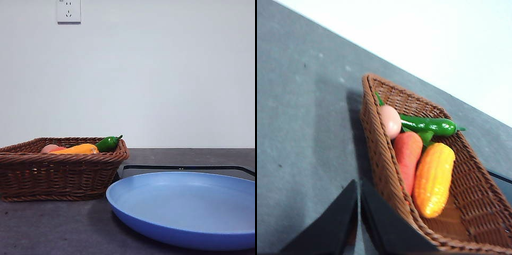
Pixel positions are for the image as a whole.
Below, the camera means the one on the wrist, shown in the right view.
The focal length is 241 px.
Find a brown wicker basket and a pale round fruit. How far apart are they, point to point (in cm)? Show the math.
Brown wicker basket: pixel (483, 202), depth ≈ 33.6 cm
Pale round fruit: pixel (390, 121), depth ≈ 35.8 cm
Offset in the image plane ≈ 16.8 cm
Depth offset = 35.8 - 33.6 = 2.2 cm
Distance = √(offset in the image plane² + depth offset²) = √(16.8² + 2.2²) = 16.9 cm
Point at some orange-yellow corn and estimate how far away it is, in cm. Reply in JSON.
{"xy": [434, 179], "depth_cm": 29.2}
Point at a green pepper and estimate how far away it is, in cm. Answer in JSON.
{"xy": [429, 126], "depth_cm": 41.8}
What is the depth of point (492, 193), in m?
0.337
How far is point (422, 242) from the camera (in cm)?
7.0
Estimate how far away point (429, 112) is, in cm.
47.6
